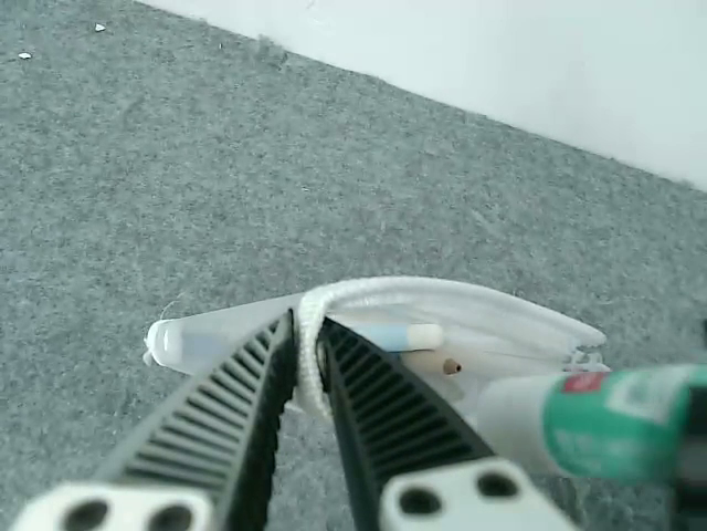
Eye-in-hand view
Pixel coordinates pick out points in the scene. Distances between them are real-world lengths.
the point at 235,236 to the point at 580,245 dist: 25 centimetres.
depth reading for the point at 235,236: 35 centimetres.
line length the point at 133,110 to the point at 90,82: 4 centimetres.
